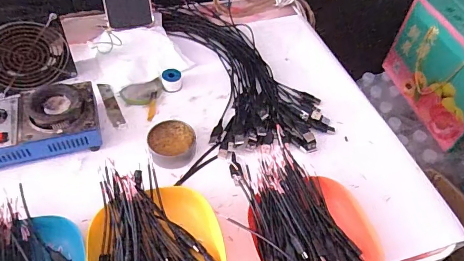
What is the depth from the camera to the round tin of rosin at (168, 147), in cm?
50.2
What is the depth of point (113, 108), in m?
0.560
